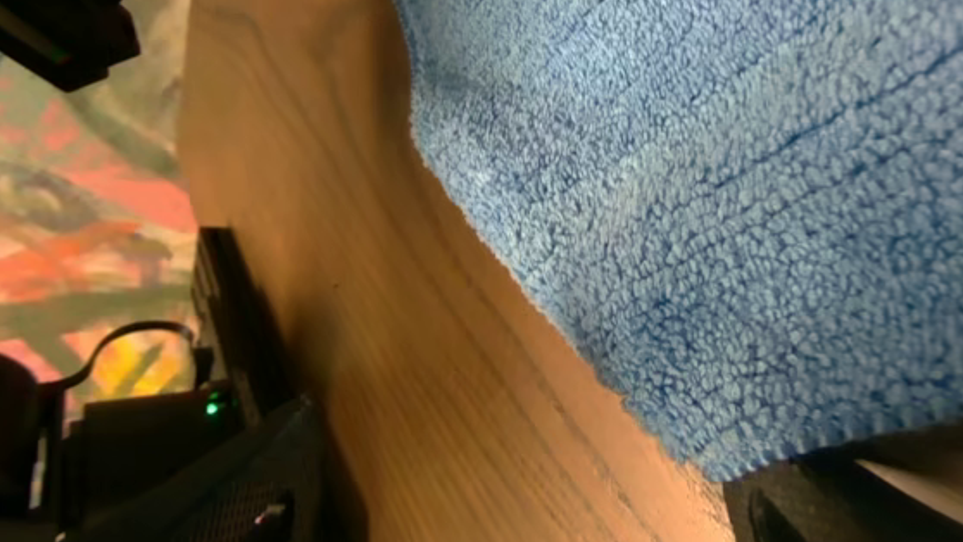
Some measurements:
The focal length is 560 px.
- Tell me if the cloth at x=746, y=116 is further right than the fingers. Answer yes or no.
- Yes.
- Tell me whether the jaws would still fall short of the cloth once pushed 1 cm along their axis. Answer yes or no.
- Yes.
